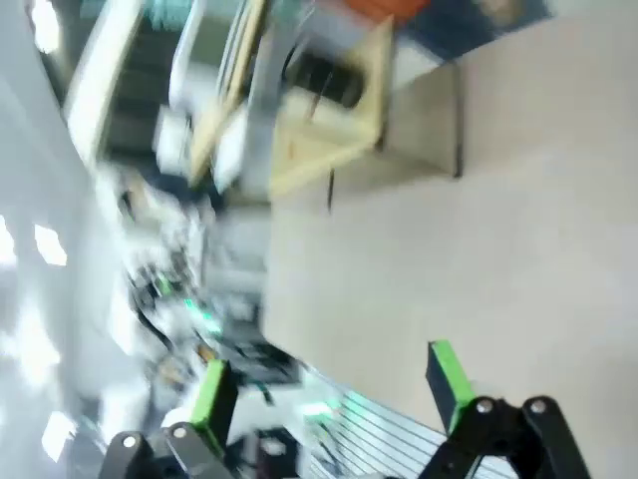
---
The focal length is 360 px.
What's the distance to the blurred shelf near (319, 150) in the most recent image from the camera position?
22.3 inches
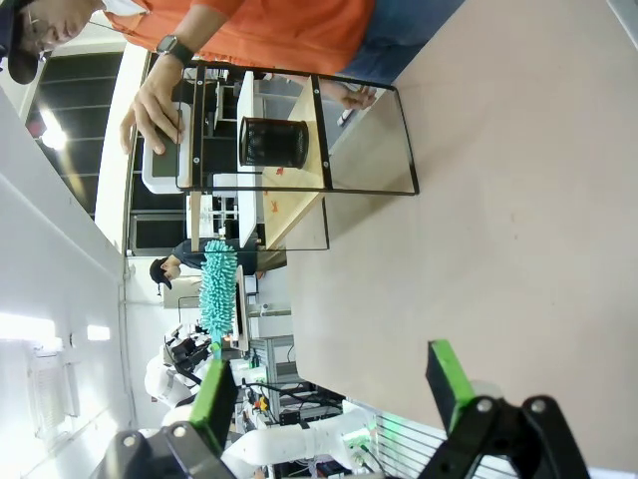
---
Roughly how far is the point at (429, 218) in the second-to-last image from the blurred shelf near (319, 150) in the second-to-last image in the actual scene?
8.2 inches
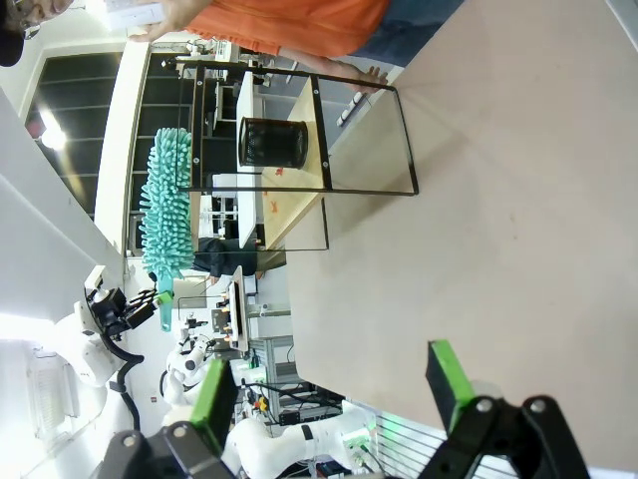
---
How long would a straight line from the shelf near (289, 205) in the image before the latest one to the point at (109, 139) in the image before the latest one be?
204.9 inches
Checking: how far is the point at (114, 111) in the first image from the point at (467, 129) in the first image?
205.1 inches
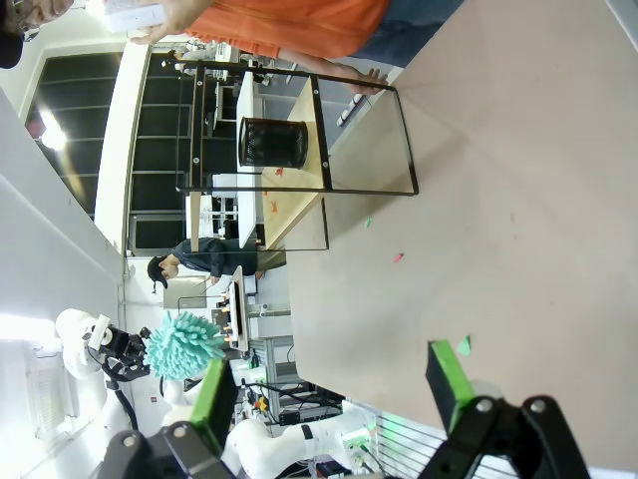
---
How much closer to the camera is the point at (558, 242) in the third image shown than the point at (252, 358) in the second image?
92.5 inches
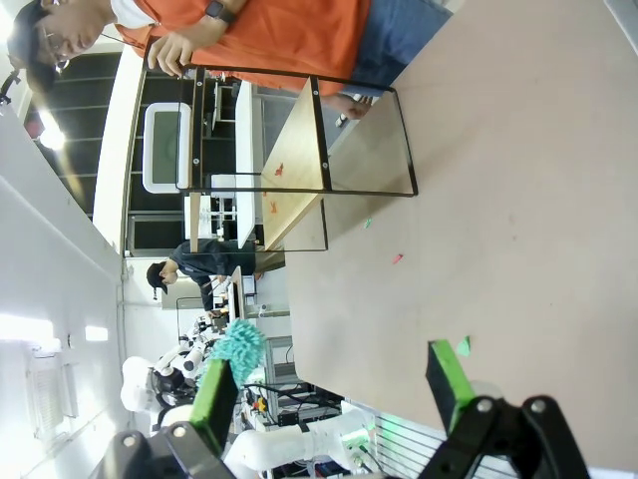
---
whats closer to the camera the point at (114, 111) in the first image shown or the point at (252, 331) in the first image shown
the point at (252, 331) in the first image shown
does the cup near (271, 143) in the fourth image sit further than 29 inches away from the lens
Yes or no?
no
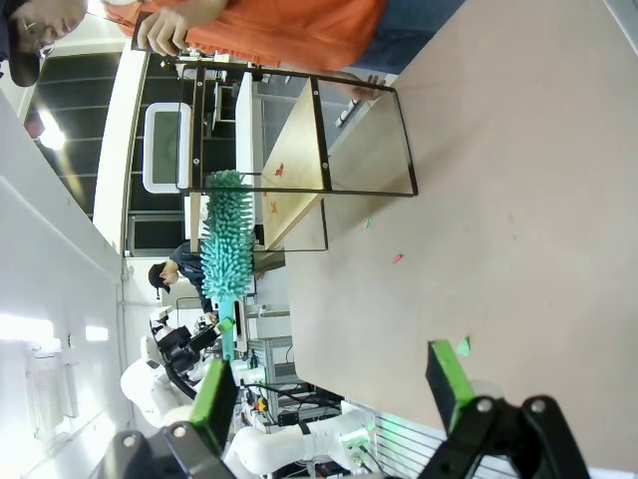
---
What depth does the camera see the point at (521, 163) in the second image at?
13.9 inches
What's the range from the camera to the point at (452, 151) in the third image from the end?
18.2 inches
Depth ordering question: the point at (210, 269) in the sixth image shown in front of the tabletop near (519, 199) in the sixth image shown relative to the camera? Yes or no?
no
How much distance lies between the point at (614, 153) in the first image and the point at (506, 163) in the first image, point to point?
6.3 inches
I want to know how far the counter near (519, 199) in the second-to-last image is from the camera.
14.2 inches
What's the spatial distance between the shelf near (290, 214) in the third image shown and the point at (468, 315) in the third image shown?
14.1 inches
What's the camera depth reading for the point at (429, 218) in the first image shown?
21.7 inches
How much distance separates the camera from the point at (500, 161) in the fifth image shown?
15.1 inches
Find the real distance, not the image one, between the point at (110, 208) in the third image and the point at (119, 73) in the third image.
86.5 inches
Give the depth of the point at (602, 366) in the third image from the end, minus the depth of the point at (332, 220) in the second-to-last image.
-24.6 inches
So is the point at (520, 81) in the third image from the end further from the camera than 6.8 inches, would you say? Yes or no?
yes
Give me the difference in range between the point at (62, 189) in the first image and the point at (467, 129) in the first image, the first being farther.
116.7 inches
